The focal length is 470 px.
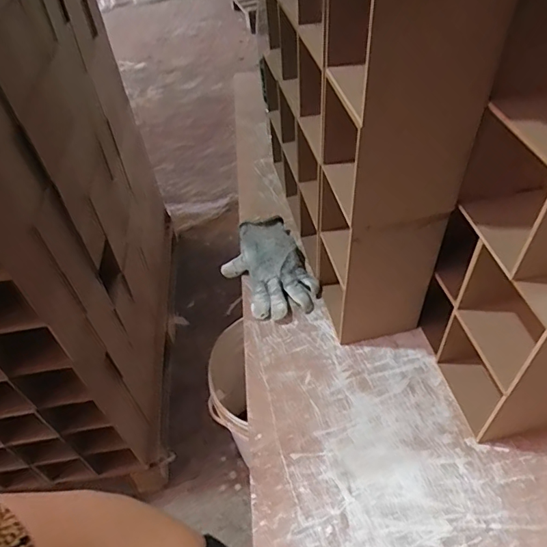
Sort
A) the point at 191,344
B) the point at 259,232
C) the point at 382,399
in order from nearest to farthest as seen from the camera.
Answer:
the point at 382,399, the point at 259,232, the point at 191,344

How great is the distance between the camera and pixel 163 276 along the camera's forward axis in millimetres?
1617

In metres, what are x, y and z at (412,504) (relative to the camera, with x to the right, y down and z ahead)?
(0.146, 0.243, 0.496)

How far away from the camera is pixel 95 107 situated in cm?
106.2

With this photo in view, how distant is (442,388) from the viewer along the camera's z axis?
584mm

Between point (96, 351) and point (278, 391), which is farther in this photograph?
point (96, 351)

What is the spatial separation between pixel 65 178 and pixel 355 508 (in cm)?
72.7

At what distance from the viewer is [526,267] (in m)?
0.394

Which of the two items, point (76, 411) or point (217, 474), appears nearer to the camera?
point (76, 411)

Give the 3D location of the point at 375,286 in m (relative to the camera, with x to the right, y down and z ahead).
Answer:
(0.120, 0.015, 0.559)

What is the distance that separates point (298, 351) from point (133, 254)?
681 mm

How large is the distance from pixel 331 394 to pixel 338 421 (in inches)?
1.40

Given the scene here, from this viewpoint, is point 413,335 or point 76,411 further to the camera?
point 76,411

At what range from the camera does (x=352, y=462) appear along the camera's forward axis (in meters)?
0.529

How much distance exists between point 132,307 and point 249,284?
54.2 centimetres

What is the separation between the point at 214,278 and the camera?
178.3 centimetres

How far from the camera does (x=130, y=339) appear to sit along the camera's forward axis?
44.06 inches

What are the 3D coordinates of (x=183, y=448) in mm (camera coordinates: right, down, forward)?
(-243, 474, 1274)

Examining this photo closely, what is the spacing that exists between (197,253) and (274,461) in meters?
1.427

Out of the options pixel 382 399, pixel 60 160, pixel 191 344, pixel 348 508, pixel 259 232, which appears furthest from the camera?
pixel 191 344

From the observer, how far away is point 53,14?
88.0cm

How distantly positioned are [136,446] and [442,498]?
753mm

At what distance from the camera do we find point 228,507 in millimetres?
1171
